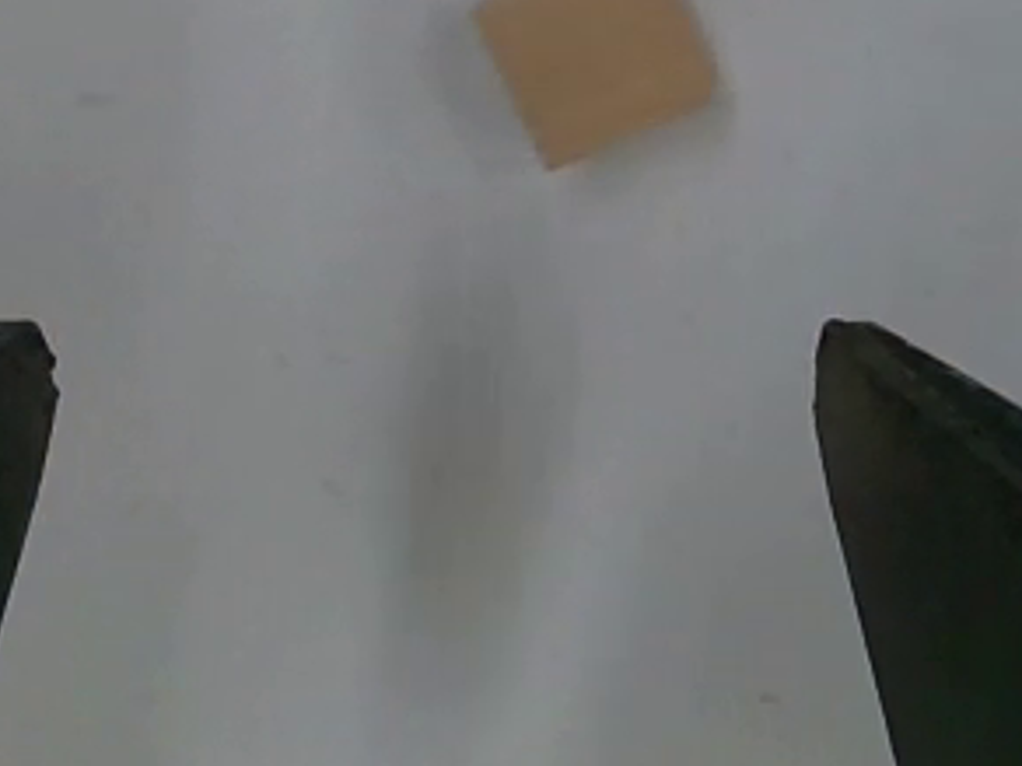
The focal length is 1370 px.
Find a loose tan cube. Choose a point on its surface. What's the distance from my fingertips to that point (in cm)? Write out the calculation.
Where the fingertips would meet: pixel (421, 354), depth: about 14.9 cm
Loose tan cube: pixel (600, 43), depth: about 23.7 cm
Forward = object depth - fingertip depth = 23.7 - 14.9 = 8.8 cm
Right of the fingertips: about 2.7 cm
Down from the fingertips: about -4.4 cm
Total distance = sqrt(forward^2 + right^2 + down^2) = sqrt(8.8^2 + 2.7^2 + (-4.4)^2) = 10.2 cm
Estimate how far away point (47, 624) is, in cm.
31.7
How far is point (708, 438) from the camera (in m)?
0.272
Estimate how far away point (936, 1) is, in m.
0.241
